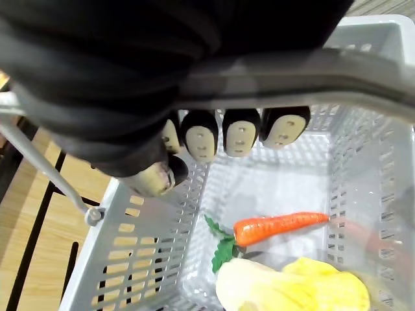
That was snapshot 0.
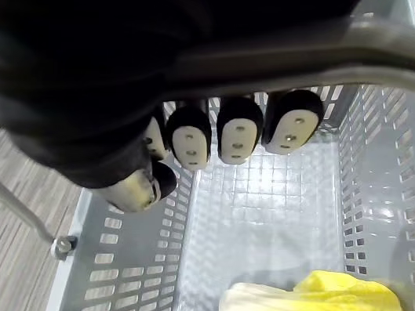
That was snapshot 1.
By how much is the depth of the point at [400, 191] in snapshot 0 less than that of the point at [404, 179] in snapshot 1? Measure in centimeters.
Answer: 4.6 centimetres
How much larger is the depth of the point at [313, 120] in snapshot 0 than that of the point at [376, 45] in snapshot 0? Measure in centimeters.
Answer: approximately 12.5 centimetres
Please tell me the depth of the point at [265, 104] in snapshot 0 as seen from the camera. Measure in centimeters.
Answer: approximately 6.9 centimetres
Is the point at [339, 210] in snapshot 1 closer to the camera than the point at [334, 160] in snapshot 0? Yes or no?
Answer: no
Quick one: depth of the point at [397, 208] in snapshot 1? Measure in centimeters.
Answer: approximately 17.4 centimetres
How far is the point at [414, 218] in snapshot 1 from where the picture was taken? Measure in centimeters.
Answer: approximately 14.9 centimetres
